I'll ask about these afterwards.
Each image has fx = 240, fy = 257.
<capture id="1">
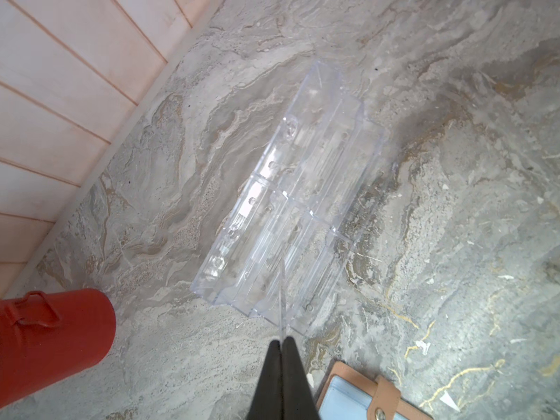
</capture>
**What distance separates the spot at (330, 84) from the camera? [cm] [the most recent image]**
29.2cm.

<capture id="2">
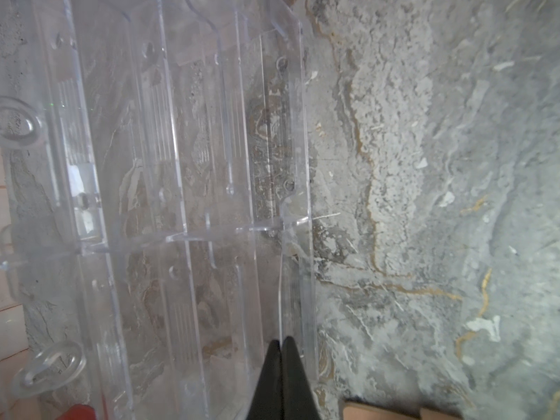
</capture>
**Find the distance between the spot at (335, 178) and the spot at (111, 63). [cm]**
18.6cm.

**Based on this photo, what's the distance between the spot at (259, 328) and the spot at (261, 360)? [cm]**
2.2cm.

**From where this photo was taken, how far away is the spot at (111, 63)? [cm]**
17.9cm.

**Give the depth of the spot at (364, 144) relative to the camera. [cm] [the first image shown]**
27.2cm.

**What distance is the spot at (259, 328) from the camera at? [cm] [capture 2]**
15.8cm.

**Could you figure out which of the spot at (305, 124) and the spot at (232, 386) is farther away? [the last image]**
The spot at (232, 386).

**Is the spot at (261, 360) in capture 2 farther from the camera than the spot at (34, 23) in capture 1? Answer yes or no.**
No.

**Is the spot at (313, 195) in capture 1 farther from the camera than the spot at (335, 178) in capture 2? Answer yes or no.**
Yes.

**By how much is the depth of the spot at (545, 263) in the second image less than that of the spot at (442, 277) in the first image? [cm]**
13.6cm.

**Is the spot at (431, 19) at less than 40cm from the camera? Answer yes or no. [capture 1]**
Yes.

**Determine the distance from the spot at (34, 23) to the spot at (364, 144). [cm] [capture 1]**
36.4cm.

